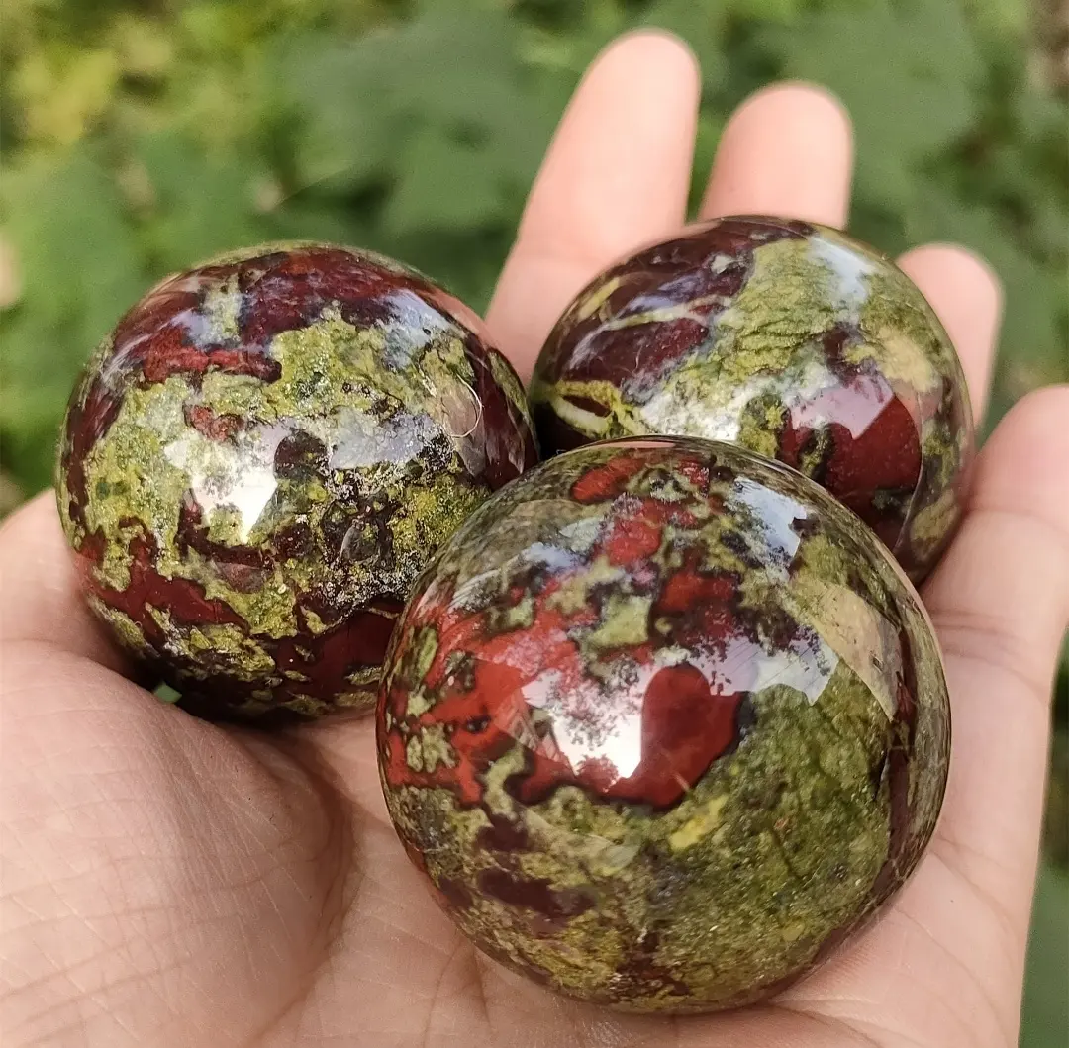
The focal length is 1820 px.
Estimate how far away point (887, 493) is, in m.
0.167
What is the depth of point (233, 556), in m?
0.156
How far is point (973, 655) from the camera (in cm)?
18.3
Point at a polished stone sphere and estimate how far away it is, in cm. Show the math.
Position in the image: (663, 724)
Edges: (663, 438), (663, 1010)
Span in pixels = 1010 - 438 = 572 px
Physical span ~ 4.5 cm
Depth = focal length * physical span / span in pixels = 1820 * 4.5 / 572 = 14.3 cm
